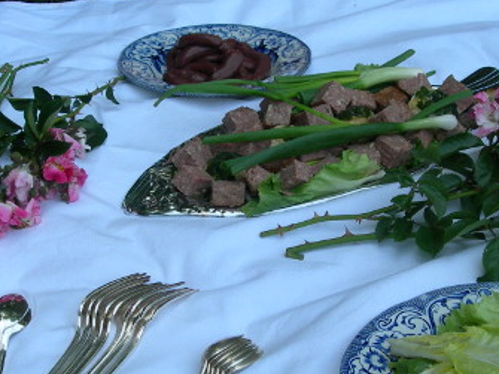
1. For my lab report, what is the width of the green onion at (301, 82)? Give it in m. Digits only.
0.02
2. If you measured the green onion at (301, 82) with a tape, what would you get along its longest side? Give it in m. Digits only.
0.32
3. If I'm looking through this camera, how far away is the green onion at (301, 82)? Give it in m. Digits only.
1.75
